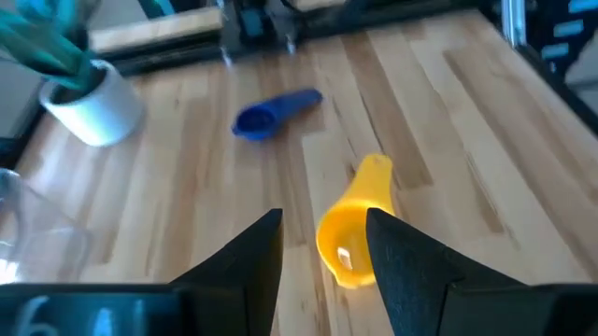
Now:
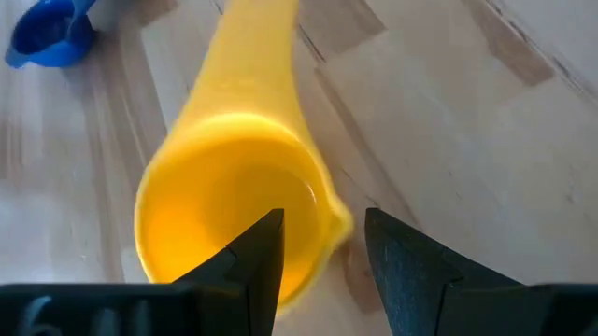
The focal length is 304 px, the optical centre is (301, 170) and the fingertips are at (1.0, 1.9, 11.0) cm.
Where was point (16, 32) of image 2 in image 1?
[239, 117]
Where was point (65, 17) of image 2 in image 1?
[263, 115]
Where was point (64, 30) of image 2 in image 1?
[265, 124]
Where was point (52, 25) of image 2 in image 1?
[256, 118]
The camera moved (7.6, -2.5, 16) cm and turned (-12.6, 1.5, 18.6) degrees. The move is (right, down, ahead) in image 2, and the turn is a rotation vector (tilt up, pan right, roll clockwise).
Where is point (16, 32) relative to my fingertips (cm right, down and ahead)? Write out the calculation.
Match in image 1: (239, 117)
Lens distortion: small
Without the rotation = (239, 117) rotated by (12.6, -1.5, -18.6) degrees = (201, 71)
Parallax in x = 201 - 16 = 185 px
Pixels from centre = 201 - 301 = -100 px
Depth = (focal length · move right - pixels from centre · move ahead) / parallax = (304 · 7.6 - (-100) · 16) / 185 = (2310.4 - (-1600)) / 185 = 3910.4 / 185 = 21.1 cm
Right of the camera ≈ -20.0 cm
Down from the camera ≈ -9.7 cm
From the fingertips = (right, down, depth) - fingertips = (-20.0, -9.7, 21.1) - (1.0, 1.9, 11.0) = (-21.0, -11.6, 10.1) cm
Between the fingers? no
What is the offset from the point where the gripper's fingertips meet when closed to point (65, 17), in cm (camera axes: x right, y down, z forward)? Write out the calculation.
Match in image 1: (263, 115)
Lens distortion: small
Without the rotation = (263, 115) rotated by (12.6, -1.5, -18.6) degrees = (224, 61)
Parallax in x = 224 - 65 = 159 px
Pixels from centre = 224 - 301 = -77 px
Depth = (focal length · move right - pixels from centre · move ahead) / parallax = (304 · 7.6 - (-77) · 16) / 159 = (2310.4 - (-1232)) / 159 = 3542.4 / 159 = 22.3 cm
Right of the camera ≈ -17.5 cm
Down from the camera ≈ -11.4 cm
From the fingertips = (right, down, depth) - fingertips = (-17.5, -11.4, 22.3) - (1.0, 1.9, 11.0) = (-18.5, -13.3, 11.3) cm
Between the fingers? no
